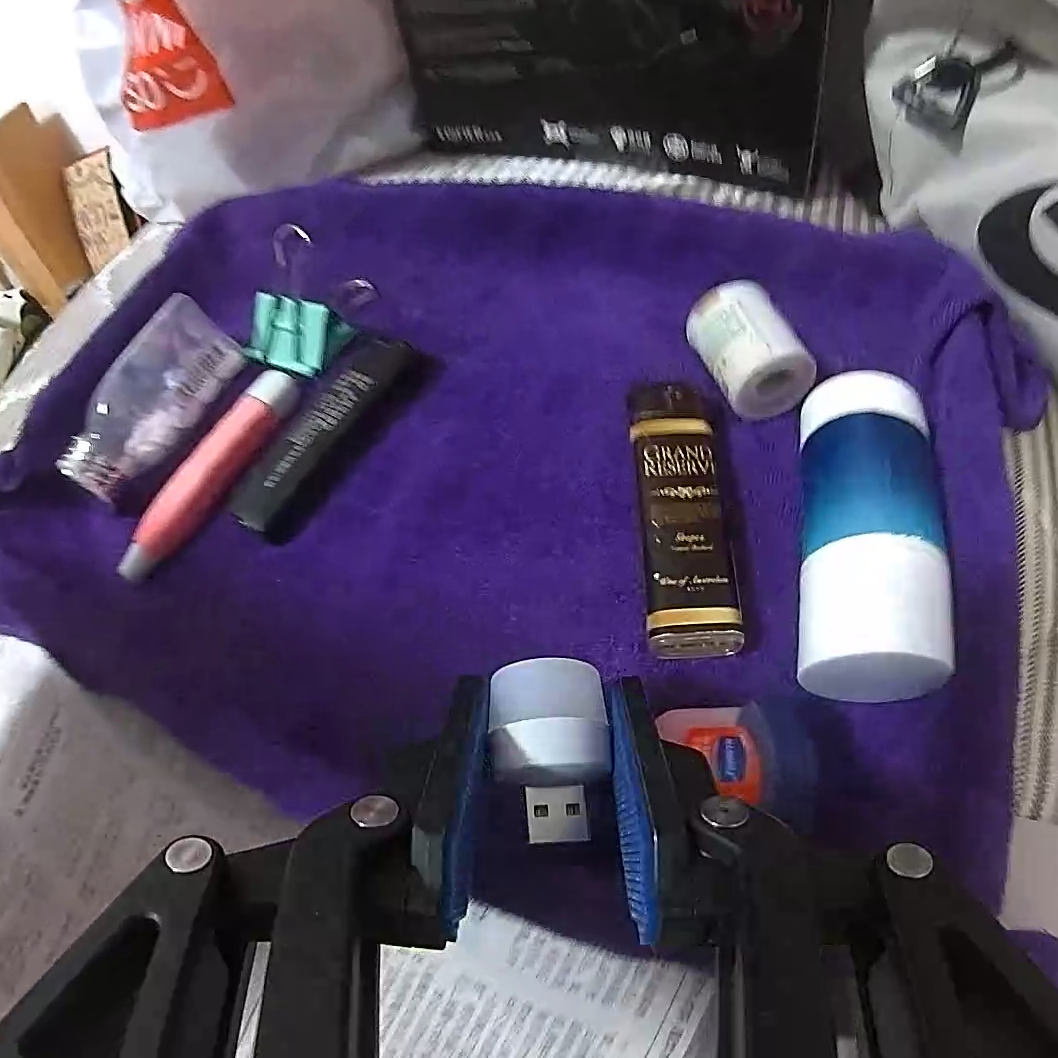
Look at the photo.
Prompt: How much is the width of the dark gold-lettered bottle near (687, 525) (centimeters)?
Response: 2.2

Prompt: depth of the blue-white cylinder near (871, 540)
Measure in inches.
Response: 4.6

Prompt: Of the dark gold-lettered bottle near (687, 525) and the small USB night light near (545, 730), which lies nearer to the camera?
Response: small USB night light

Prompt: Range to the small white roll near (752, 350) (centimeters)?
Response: 15.6

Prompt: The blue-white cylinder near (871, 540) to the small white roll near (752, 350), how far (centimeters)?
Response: 6.7

